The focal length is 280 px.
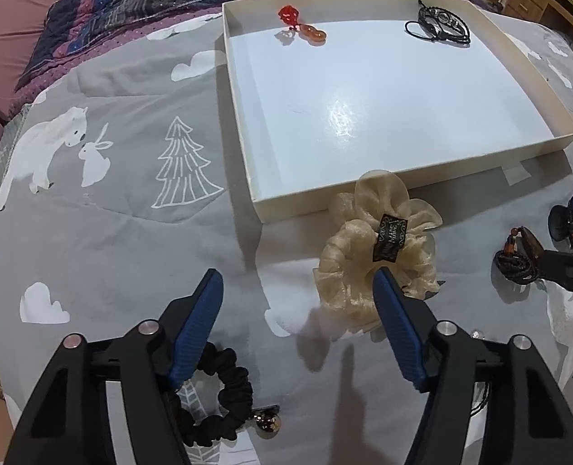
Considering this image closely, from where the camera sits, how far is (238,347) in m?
0.152

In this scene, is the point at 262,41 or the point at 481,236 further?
the point at 262,41

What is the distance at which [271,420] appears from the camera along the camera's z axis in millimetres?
131

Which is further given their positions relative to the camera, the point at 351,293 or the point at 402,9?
the point at 402,9

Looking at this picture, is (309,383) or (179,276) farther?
(179,276)

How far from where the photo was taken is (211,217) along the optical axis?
0.178 meters

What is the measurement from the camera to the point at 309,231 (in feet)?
0.562

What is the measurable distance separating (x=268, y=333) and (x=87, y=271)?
5.50 inches

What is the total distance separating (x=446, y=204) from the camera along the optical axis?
0.562ft

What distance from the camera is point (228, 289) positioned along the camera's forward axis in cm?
16.3

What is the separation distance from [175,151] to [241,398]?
0.175 m

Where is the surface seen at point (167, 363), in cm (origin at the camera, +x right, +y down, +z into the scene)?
(-3.1, 3.5, 6.3)

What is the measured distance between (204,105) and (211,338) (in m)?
0.177

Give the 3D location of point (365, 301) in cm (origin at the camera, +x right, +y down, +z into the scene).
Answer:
(4.2, 3.8, 14.6)

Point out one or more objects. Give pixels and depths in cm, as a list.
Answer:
- scrunchie [369, 254]: 14.5 cm

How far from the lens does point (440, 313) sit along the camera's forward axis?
0.493 ft

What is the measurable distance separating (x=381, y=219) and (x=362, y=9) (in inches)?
10.31

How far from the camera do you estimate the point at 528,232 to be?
14.9 centimetres
